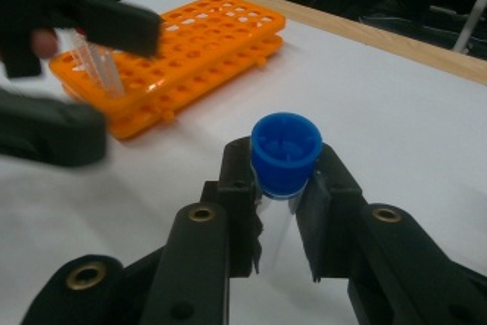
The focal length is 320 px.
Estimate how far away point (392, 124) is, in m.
0.312
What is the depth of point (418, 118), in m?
0.317
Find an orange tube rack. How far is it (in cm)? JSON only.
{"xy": [205, 41], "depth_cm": 34.3}
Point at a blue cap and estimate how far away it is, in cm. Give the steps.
Pixel: (286, 147)
Edges: (286, 112), (286, 199)
Apparent size = 199 - 112 = 87 px
Real size ≈ 2.4 cm
Distance = focal length × real size / apparent size = 320 × 2.4 / 87 = 8.8 cm
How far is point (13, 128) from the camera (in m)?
0.082
